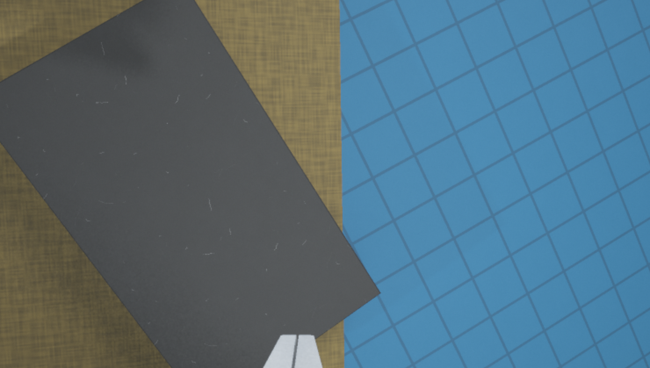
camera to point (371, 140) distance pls Around 374 millimeters.
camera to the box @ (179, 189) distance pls Around 305 millimeters.
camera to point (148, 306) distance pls Around 309 millimeters.
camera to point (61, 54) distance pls Around 286 millimeters.
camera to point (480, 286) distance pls Around 404 millimeters.
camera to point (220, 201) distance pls Around 310 millimeters.
